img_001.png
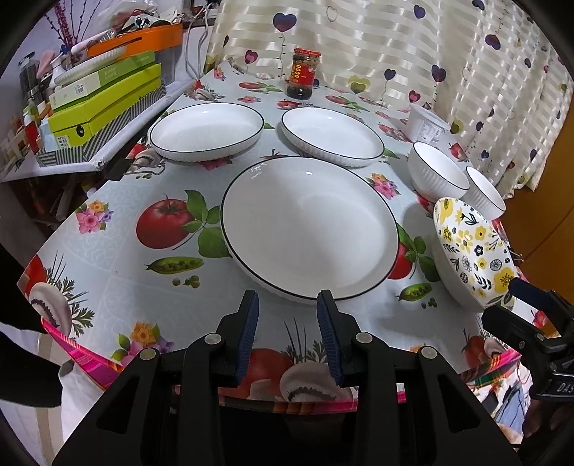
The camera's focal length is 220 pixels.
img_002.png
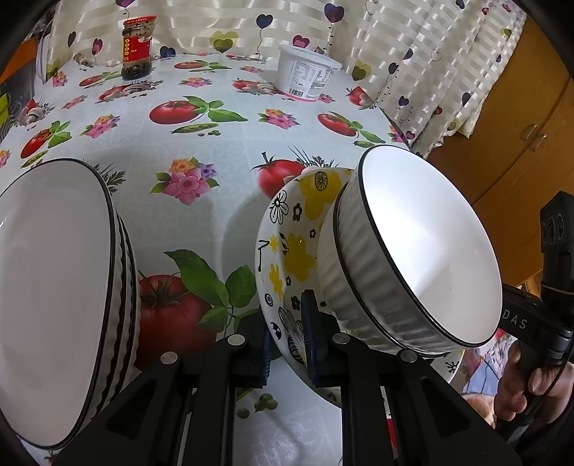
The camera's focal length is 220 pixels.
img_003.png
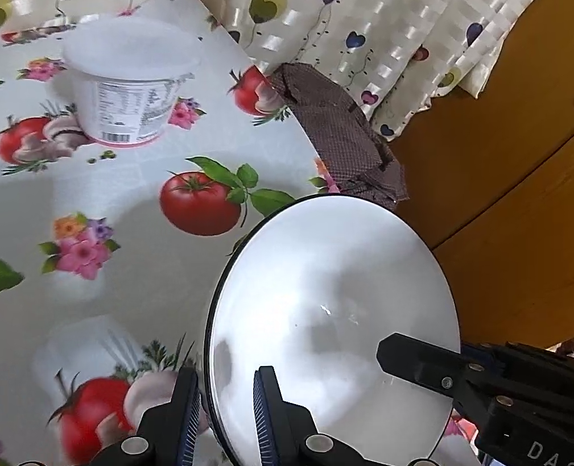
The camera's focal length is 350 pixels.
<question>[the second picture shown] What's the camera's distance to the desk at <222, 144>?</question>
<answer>21.0cm</answer>
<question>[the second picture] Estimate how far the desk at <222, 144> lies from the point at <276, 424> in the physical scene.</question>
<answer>24.8cm</answer>
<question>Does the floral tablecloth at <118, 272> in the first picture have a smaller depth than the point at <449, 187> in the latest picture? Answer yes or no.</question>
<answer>yes</answer>
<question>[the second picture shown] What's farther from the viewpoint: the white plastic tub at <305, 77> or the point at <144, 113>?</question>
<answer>the white plastic tub at <305, 77></answer>
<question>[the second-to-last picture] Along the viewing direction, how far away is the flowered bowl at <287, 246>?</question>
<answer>12.4cm</answer>
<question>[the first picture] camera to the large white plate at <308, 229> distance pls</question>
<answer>22.1cm</answer>
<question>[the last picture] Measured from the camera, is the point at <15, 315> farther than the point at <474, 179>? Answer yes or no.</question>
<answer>no</answer>
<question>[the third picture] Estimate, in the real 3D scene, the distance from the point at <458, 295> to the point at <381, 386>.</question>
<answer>88.4cm</answer>
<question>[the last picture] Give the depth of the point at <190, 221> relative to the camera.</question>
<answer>26.8cm</answer>
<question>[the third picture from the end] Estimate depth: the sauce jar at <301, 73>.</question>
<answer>41.0cm</answer>
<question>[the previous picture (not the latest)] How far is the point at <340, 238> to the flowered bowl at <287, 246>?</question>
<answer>3.6cm</answer>
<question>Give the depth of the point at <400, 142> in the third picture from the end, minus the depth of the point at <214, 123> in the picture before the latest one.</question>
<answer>19.3cm</answer>
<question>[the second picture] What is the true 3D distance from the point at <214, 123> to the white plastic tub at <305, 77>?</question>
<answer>18.7cm</answer>
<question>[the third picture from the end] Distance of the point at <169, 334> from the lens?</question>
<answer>14.8cm</answer>
